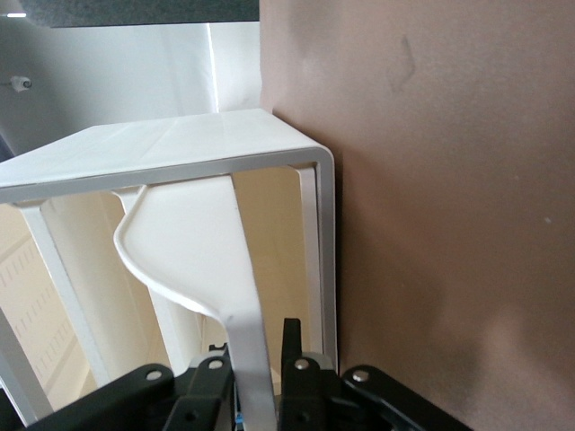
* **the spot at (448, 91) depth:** 13.2 cm
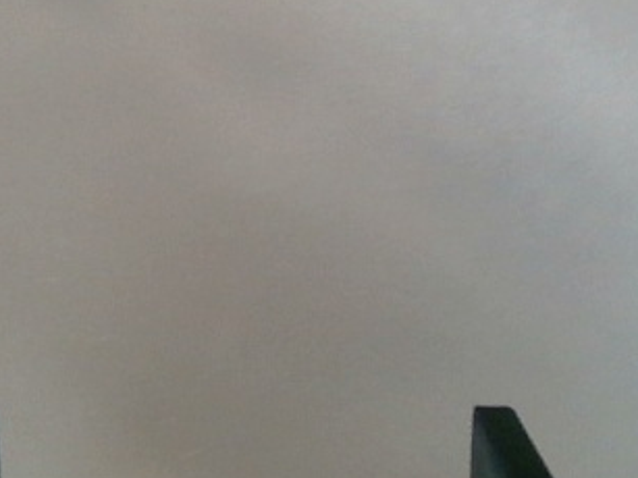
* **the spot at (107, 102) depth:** 34.9 cm
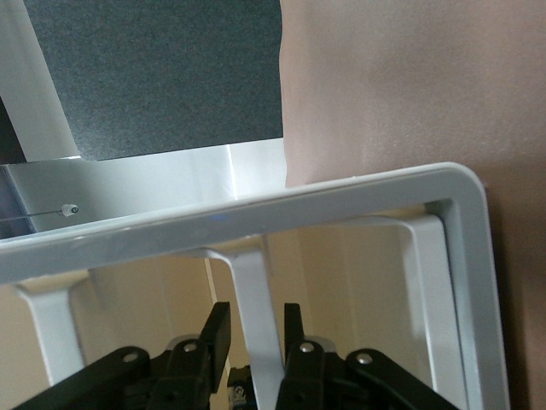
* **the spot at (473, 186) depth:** 11.5 cm
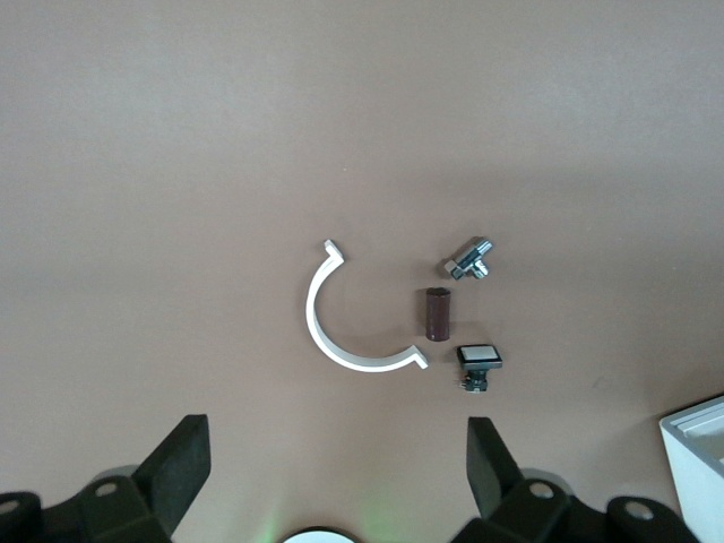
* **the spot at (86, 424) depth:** 58.1 cm
